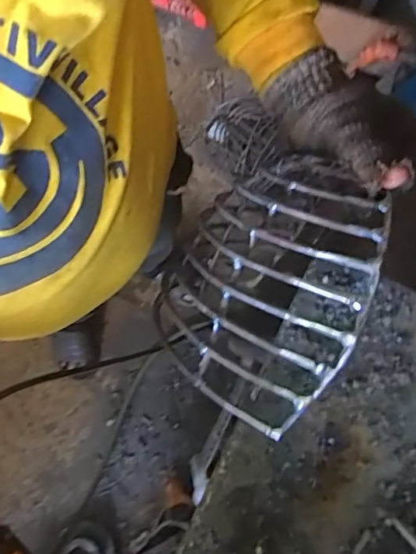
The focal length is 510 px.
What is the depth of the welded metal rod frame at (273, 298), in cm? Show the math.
Endpoints: (348, 175), (202, 395)
Physical size ~ 17.2 cm
Apparent size = sqrt((348 - 202)**2 + (395 - 175)**2) = 264 px
Distance from the camera = focal length * physical size / apparent size = 510 * 17.2 / 264 = 33.2 cm
